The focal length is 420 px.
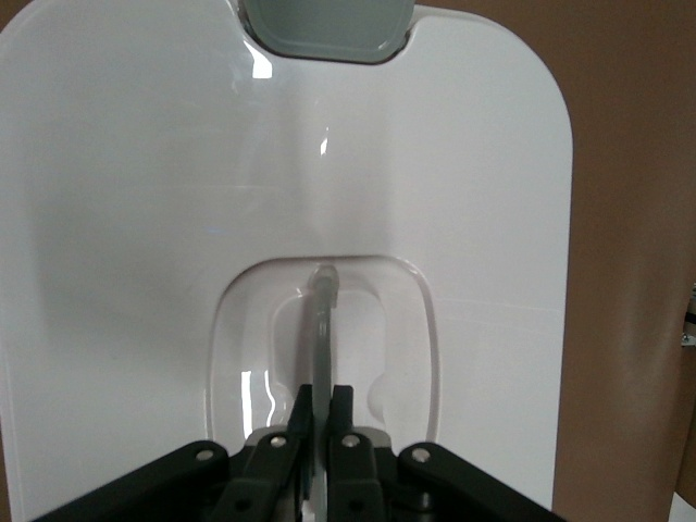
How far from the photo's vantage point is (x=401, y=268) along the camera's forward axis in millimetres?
174

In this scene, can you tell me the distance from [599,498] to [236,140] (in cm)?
59.3

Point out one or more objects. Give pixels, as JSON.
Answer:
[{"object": "clear handle", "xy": [322, 326]}]

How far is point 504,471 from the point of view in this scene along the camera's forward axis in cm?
19.9

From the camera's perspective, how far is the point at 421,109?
167 millimetres

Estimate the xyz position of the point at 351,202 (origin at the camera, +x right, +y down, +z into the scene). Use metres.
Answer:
(0.000, -0.025, 0.165)

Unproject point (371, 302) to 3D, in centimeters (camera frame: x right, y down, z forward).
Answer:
(0.8, 1.5, 17.4)

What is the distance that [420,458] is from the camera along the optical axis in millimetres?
109

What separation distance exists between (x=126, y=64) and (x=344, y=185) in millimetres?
87

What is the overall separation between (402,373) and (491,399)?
0.145 feet

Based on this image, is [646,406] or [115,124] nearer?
[115,124]

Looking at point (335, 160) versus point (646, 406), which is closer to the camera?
point (335, 160)

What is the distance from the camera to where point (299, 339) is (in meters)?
0.166

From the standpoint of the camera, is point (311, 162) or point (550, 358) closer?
point (311, 162)

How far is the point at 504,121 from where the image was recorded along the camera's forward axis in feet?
0.580

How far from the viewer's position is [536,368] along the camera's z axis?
194 mm

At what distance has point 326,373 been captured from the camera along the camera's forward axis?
149 mm

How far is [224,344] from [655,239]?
46.6 centimetres
